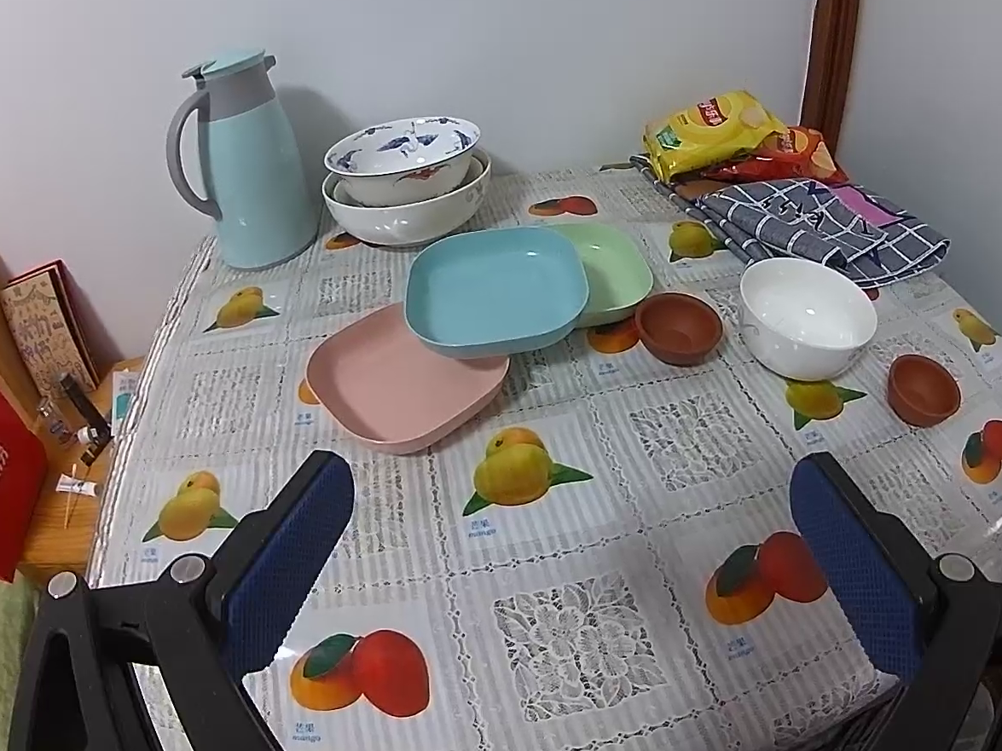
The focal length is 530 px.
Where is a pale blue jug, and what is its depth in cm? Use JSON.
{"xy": [262, 205], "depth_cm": 49.4}
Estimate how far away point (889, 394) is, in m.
0.367
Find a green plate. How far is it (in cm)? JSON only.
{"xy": [616, 270], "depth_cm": 52.2}
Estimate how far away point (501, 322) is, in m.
0.412
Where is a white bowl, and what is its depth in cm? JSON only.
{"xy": [806, 320], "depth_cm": 43.6}
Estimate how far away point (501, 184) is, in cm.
68.4
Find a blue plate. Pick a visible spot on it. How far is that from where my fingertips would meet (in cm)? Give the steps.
Where the fingertips would meet: at (571, 444), depth ≈ 13.1 cm
Blue plate: at (484, 293), depth ≈ 43.8 cm
Ahead = object depth - fingertip depth = 43.8 - 13.1 = 30.7 cm
Right of the fingertips ≈ -7.4 cm
Down from the fingertips ≈ -4.7 cm
Total distance = sqrt(ahead^2 + right^2 + down^2) = sqrt(30.7^2 + (-7.4)^2 + (-4.7)^2) = 31.9 cm
